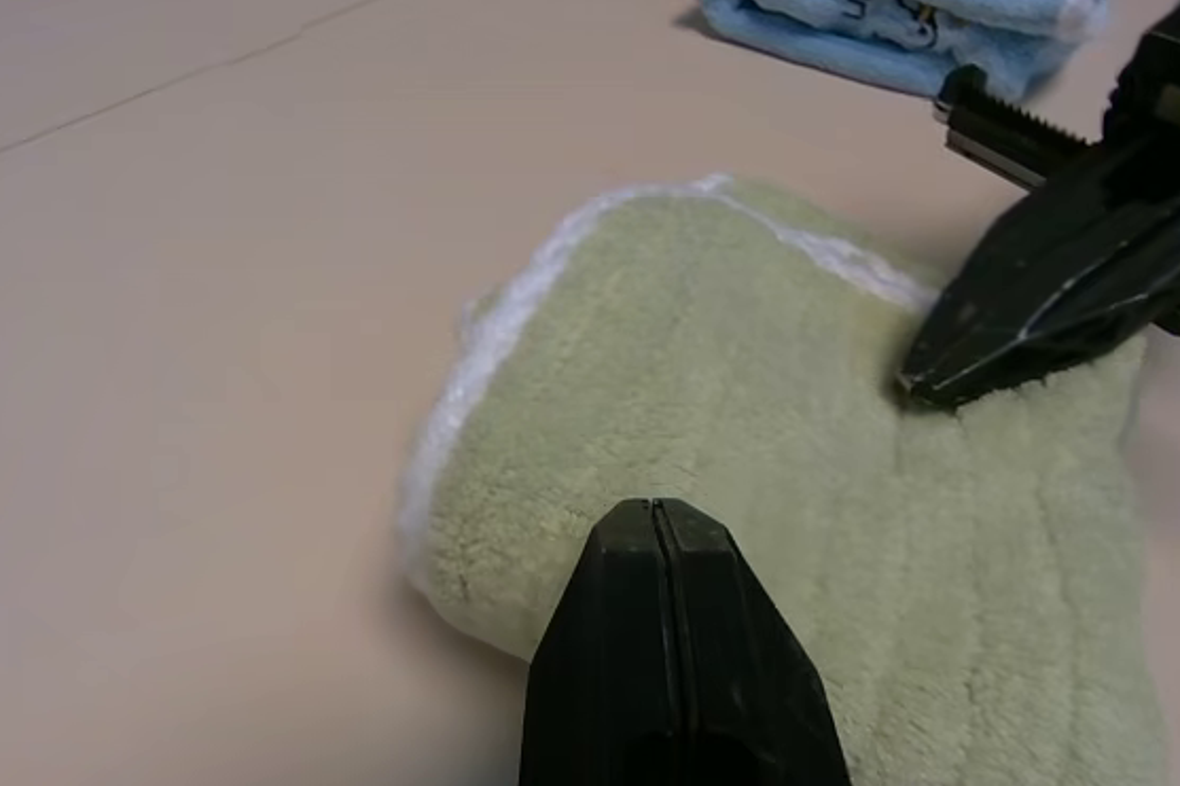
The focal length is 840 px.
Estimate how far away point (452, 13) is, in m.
0.387
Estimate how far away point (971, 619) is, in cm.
13.7
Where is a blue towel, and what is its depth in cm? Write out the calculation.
Pixel: (895, 9)
Edge pixels: (706, 14), (1102, 14)
Size in the image = 1102 - 706 = 396 px
True size: about 15.9 cm
Depth = focal length * true size / size in the image = 840 * 15.9 / 396 = 33.7 cm
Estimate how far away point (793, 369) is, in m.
0.162
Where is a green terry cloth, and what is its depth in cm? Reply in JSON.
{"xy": [992, 543], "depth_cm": 14.9}
